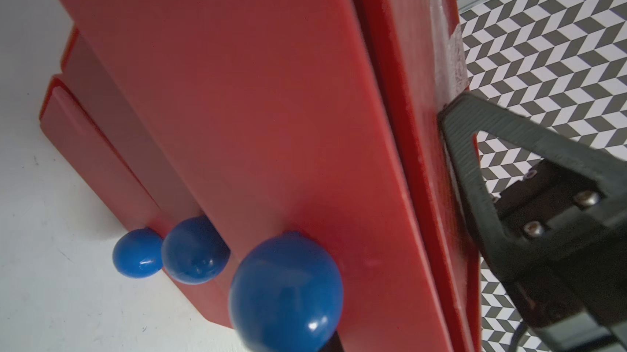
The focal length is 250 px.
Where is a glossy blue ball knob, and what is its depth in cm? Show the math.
Pixel: (194, 247)
Edges: (175, 227), (211, 278)
Size in the image = √((211 - 175)² + (278 - 227)²) = 62 px
Real size ≈ 2.9 cm
Depth = focal length × real size / size in the image = 250 × 2.9 / 62 = 11.7 cm
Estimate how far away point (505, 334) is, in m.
0.50
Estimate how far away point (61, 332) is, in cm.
15.9
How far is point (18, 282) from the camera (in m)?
0.15
